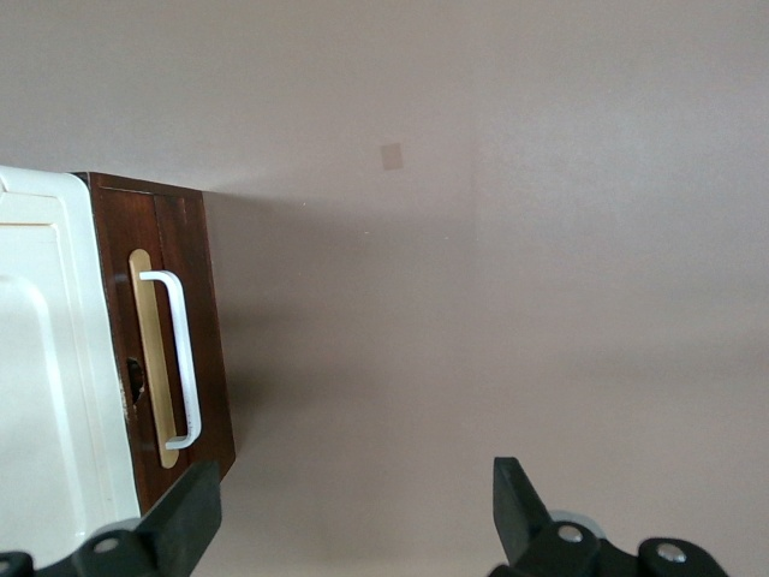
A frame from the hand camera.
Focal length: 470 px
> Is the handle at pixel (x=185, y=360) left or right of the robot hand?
left
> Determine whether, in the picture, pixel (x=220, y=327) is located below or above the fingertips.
above
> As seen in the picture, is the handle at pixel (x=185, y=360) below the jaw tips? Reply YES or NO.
NO
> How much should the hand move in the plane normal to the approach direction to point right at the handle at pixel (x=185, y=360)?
0.175 m left, then 0.052 m down
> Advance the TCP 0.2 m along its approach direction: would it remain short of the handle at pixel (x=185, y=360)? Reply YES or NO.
YES
